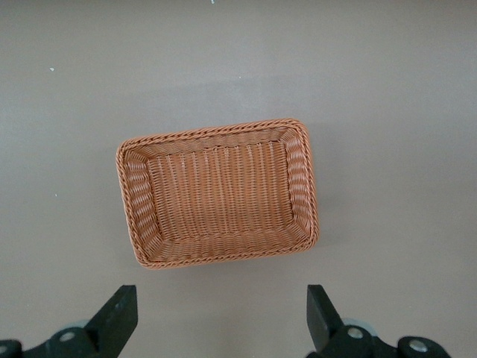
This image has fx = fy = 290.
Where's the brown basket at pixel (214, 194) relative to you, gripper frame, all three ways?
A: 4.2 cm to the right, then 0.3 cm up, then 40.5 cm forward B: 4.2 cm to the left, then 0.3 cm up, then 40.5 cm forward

B

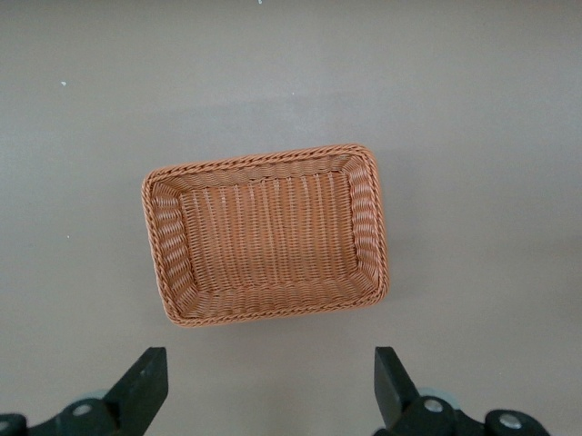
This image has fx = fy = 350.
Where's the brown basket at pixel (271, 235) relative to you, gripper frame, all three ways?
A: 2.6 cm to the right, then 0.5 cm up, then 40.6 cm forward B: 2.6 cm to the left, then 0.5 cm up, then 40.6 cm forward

B

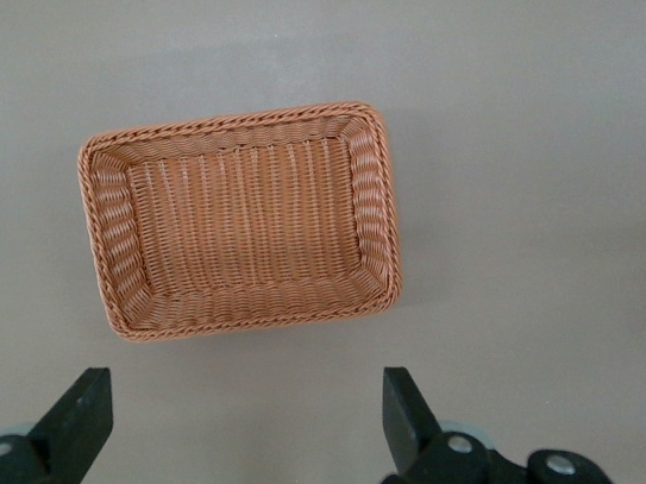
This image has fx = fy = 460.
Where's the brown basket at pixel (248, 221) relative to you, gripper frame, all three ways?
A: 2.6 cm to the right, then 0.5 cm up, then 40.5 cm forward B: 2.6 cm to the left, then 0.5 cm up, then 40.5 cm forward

B

